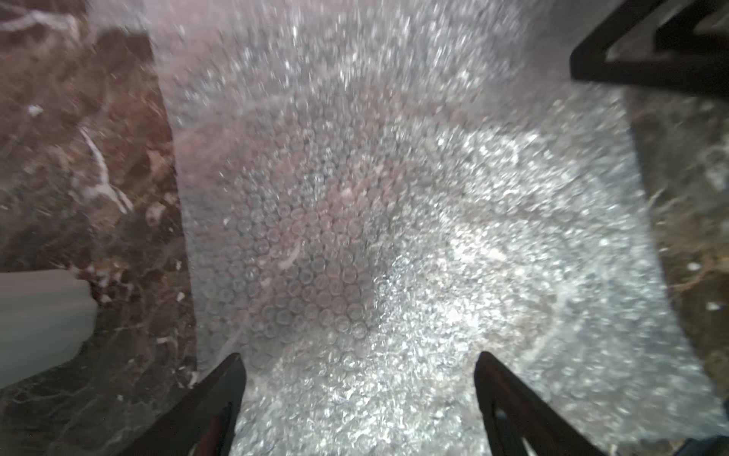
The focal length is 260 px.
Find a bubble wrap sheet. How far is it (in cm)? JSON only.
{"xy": [411, 193], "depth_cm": 18.2}
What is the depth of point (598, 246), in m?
0.178
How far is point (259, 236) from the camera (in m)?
0.181
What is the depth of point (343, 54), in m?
0.193
